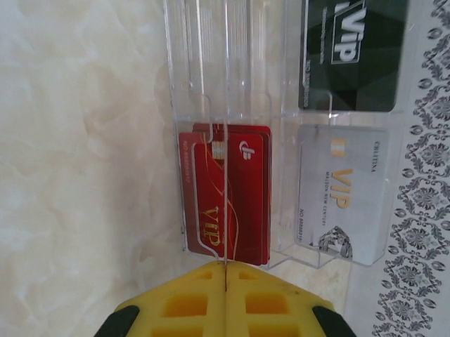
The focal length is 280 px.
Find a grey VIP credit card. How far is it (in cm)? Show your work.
Position in the image: (352, 40)
Endpoints: (302, 53), (401, 56)
Size in pixels = √((401 − 302)² + (56 − 53)²) = 99 px
Real size ≈ 5.3 cm
Depth = focal length × real size ÷ size in pixels = 280 × 5.3 ÷ 99 = 15.0 cm
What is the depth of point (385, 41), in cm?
14.7
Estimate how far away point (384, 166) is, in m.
0.160
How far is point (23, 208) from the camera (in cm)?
13.1
